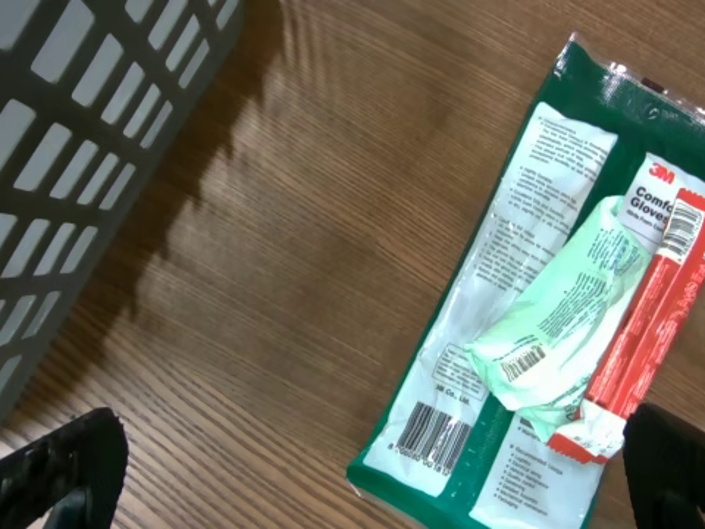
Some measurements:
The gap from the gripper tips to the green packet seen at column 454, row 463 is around 19.6 cm.
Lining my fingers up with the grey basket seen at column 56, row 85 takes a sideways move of 11.4 cm to the left.
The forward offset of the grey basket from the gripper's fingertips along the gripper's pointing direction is 10.8 cm.
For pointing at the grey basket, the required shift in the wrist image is up.
